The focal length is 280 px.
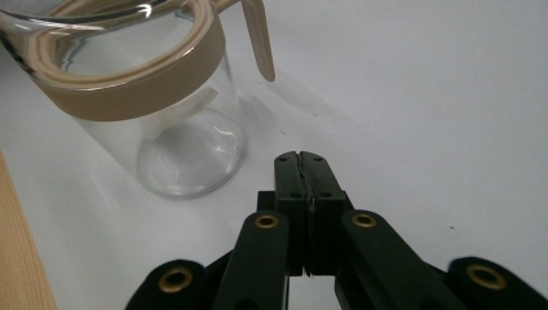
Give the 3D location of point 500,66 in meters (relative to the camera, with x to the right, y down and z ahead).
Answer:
(0.176, -0.068, 0.216)

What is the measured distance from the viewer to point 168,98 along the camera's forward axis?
10.6 cm

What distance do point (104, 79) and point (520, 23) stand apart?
32.1 centimetres

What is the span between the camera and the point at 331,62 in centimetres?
22.8

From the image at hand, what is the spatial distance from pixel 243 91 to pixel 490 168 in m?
0.172

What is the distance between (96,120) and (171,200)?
0.247 ft

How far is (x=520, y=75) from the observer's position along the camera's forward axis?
0.210m

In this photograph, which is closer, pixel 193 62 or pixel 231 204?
pixel 193 62

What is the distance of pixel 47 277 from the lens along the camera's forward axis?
149 millimetres

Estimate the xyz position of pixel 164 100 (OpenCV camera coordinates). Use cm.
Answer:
(-4.1, -2.1, 10.5)

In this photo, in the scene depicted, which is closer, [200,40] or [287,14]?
[200,40]

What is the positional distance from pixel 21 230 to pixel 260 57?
17.6cm

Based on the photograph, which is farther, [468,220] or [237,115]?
[237,115]

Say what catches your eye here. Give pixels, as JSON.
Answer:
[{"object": "tan ring", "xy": [140, 84]}]

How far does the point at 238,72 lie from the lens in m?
0.228

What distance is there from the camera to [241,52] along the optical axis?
0.242 metres

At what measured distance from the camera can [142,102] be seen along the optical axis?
0.102 metres

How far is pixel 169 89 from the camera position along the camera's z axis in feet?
0.340
